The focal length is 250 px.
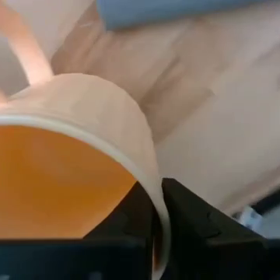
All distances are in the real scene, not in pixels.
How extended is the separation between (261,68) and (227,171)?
0.099 meters

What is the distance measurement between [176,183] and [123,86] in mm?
112

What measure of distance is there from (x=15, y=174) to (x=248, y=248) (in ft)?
0.404

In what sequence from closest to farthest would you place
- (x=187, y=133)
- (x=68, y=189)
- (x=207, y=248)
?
(x=207, y=248), (x=68, y=189), (x=187, y=133)

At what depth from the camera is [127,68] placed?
0.181 m

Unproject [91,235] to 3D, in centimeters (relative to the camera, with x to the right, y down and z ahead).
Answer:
(-1.1, 2.2, 5.8)

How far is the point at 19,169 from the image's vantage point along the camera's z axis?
0.132 metres

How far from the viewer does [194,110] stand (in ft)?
0.665

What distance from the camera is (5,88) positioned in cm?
18.4

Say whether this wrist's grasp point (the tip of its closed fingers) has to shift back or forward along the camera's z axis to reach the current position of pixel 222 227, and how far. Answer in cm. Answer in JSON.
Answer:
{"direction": "back", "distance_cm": 4.7}

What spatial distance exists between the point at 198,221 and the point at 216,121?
0.156m

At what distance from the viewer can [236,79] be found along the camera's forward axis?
0.189m

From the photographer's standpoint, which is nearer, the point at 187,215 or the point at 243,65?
the point at 187,215

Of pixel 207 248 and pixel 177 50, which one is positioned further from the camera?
pixel 177 50

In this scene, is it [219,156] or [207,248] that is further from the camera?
[219,156]

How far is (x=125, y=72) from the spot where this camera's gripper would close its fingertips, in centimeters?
10.2

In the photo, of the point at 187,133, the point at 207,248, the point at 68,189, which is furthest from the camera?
the point at 187,133

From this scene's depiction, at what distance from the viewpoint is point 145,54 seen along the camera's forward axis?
17.6cm

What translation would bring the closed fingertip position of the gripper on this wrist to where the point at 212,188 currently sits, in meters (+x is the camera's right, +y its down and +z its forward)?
(0.064, 0.028, 0.140)

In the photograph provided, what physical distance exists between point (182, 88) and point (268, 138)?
0.304 ft

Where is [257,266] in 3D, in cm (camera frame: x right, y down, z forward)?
(1.7, 1.9, 3.7)

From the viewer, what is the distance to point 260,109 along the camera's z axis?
205mm

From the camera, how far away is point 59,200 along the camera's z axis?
141mm

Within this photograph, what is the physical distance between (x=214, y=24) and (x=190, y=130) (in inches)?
3.26

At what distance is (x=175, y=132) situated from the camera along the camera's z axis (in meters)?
0.213

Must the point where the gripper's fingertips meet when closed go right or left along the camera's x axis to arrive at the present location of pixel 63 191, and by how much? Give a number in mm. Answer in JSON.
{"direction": "left", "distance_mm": 52}

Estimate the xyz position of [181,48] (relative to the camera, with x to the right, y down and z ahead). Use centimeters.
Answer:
(2.9, -6.3, 17.5)
